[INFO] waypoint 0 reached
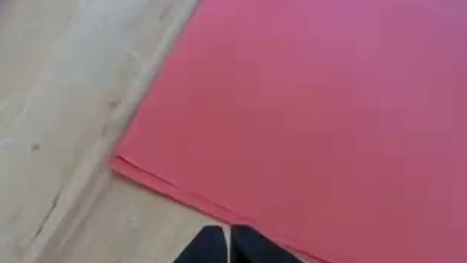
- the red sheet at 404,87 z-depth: 246 millimetres
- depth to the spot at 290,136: 228 millimetres
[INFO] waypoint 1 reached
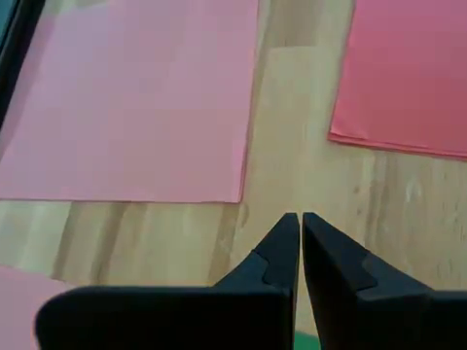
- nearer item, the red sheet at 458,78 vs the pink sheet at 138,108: The red sheet
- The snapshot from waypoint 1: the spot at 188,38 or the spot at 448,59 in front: The spot at 448,59
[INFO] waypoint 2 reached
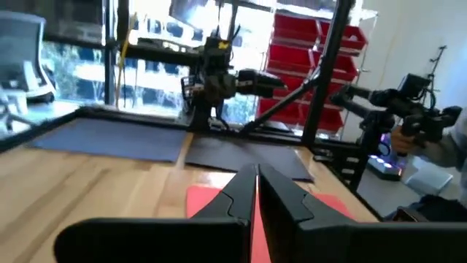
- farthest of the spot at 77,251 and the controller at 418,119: The controller at 418,119
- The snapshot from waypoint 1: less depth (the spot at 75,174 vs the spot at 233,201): The spot at 233,201
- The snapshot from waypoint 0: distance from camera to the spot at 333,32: 257 millimetres
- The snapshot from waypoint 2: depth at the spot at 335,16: 671 millimetres
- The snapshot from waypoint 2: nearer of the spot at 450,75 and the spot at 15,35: The spot at 15,35
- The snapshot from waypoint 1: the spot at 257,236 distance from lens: 239 millimetres
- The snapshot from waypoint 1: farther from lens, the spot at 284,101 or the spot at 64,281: The spot at 64,281
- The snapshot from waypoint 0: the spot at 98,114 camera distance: 223 millimetres
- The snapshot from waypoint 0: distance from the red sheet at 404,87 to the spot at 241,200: 99 millimetres
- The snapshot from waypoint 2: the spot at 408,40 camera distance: 2178 millimetres
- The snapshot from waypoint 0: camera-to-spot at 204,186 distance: 212 millimetres
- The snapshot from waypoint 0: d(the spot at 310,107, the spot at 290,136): 19 millimetres
